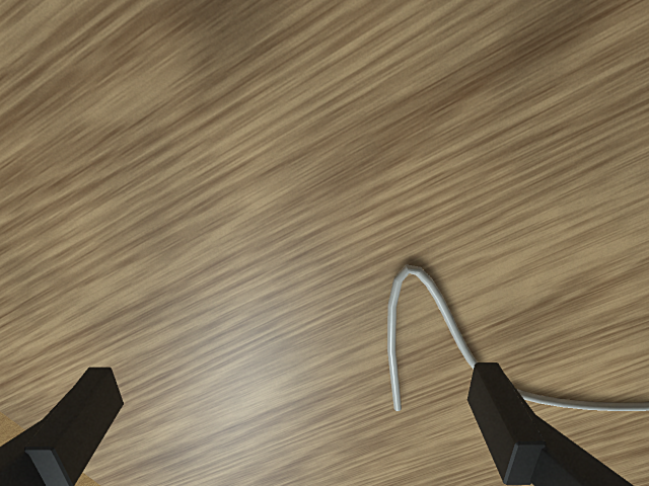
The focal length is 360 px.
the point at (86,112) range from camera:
146 mm
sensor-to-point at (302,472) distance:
248 mm
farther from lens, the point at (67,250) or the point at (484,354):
the point at (484,354)
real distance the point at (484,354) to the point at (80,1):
241 mm
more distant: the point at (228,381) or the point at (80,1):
the point at (228,381)
